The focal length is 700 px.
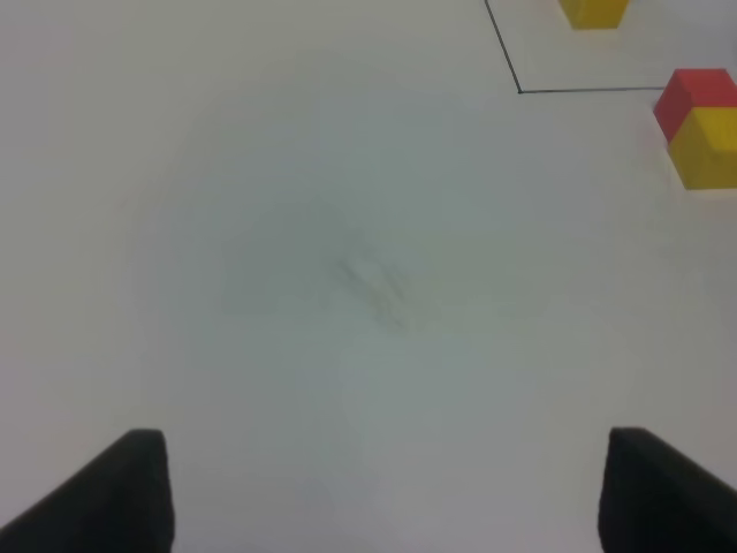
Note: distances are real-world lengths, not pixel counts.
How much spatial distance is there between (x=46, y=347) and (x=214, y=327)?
7.6 cm

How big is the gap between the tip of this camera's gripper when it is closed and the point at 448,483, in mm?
197

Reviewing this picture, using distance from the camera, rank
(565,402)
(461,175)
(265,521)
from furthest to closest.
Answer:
(461,175) → (565,402) → (265,521)

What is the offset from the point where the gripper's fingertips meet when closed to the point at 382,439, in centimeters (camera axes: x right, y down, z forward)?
(0.0, 4.2, 19.5)

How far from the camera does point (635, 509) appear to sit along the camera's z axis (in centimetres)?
11.0

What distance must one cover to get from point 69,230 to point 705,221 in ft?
1.18

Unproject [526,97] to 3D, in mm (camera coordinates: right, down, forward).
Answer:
(101, -122, 465)

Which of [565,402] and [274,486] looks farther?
[565,402]

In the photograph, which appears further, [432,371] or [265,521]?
[432,371]

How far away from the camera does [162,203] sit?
383 millimetres

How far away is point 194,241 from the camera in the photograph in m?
0.37

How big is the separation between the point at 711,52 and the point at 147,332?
1.445ft

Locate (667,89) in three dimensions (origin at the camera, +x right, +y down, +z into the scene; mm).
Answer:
(190, -124, 457)

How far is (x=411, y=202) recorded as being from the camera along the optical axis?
40.2cm

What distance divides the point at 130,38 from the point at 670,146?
0.35 m

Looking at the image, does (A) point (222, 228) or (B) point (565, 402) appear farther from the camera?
(A) point (222, 228)

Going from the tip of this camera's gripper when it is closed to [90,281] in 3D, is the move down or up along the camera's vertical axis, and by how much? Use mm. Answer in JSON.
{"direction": "up", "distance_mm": 30}

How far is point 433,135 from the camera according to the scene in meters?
0.43

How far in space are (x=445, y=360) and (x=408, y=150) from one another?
0.473 ft

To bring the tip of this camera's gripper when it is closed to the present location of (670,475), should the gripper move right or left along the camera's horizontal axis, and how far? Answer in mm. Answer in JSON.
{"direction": "right", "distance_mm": 39}

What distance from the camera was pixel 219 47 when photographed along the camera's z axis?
0.46 m

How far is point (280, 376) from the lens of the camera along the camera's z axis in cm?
33.1

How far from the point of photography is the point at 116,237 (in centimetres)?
36.6

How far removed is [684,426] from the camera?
338 millimetres

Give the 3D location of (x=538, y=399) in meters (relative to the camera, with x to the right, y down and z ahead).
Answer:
(0.079, 0.057, 0.338)

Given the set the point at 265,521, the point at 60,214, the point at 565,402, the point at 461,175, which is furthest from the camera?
the point at 461,175

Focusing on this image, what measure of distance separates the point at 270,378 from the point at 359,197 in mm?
124
